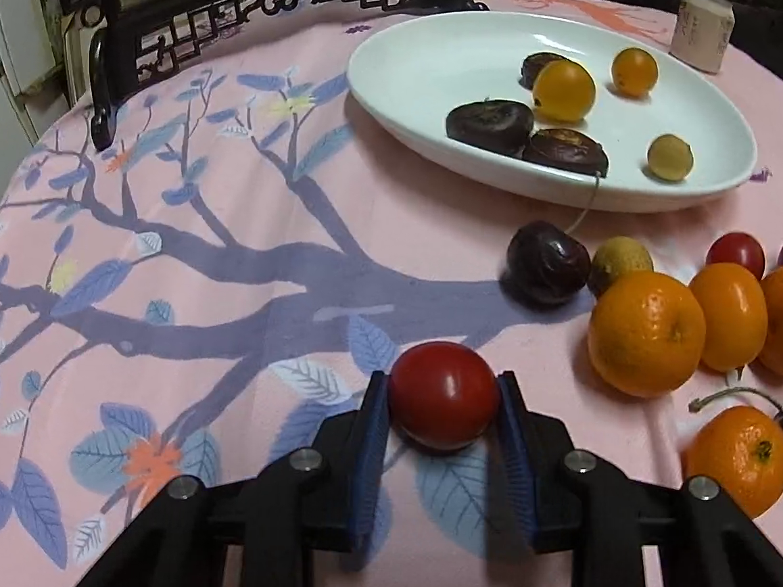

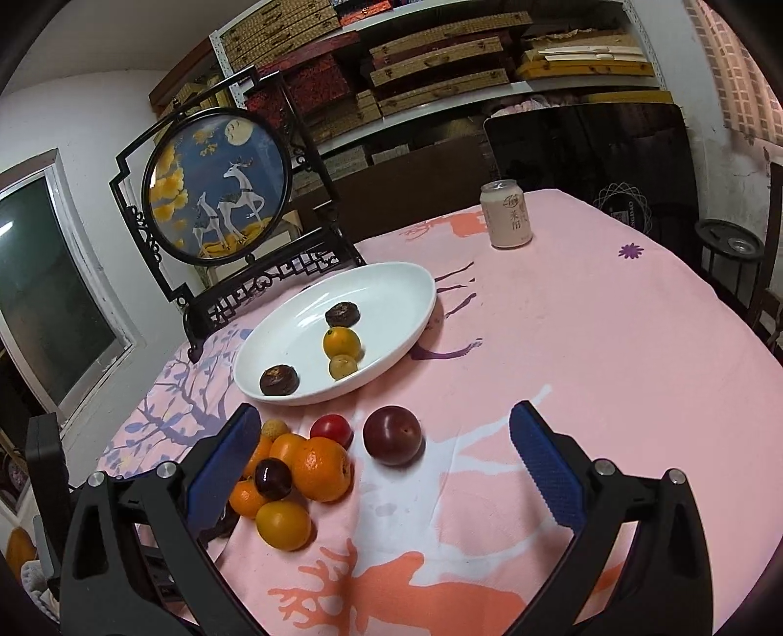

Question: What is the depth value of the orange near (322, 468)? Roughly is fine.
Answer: ~0.17 metres

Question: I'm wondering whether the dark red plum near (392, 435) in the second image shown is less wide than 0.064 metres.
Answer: yes

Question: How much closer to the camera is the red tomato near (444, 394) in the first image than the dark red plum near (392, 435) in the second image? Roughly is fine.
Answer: 0.08 metres

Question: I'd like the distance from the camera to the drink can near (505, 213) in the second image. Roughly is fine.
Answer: ~0.37 metres

